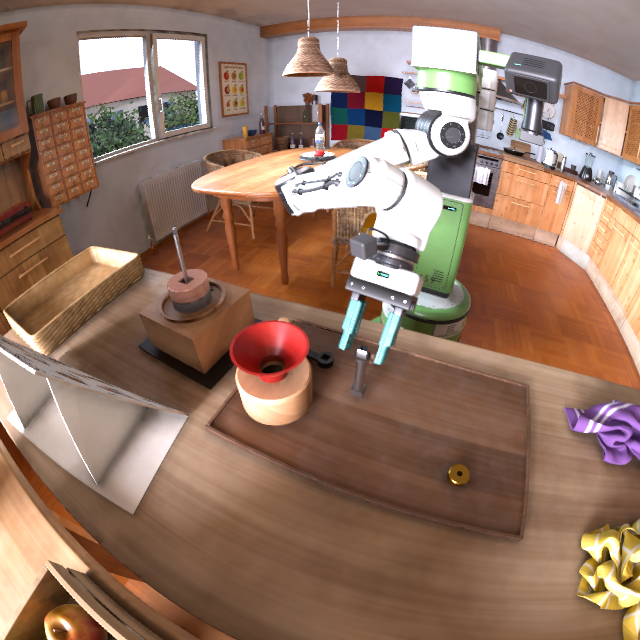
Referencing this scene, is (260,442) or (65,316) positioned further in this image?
(65,316)

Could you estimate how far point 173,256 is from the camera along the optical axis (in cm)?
267.4

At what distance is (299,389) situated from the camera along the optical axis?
1.440ft

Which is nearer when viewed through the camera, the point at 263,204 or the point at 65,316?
the point at 65,316

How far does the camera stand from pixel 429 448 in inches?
16.73

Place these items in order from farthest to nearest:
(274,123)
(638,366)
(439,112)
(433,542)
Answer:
(274,123) → (638,366) → (439,112) → (433,542)

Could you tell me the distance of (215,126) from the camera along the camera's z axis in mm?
3011

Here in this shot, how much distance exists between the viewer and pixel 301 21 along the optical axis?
8.910 ft

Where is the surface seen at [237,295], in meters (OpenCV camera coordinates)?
(-0.156, -0.046, 0.581)

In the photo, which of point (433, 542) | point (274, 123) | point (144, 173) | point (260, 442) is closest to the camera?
point (433, 542)

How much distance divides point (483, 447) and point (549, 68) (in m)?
0.638

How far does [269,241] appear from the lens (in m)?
2.840

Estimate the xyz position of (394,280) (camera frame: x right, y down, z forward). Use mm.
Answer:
(98, -52, 406)

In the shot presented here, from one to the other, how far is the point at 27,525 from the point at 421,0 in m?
3.915

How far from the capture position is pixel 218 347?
1.824ft

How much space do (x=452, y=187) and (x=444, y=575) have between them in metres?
1.107

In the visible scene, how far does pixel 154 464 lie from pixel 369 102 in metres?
4.283

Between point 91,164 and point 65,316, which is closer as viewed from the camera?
point 65,316

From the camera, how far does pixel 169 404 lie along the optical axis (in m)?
0.494

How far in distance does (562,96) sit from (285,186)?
3.965 meters

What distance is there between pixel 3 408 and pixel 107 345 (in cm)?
31.8

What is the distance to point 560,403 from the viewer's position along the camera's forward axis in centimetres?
47.3

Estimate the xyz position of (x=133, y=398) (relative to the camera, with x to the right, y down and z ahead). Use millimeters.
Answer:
(-265, 111, 385)
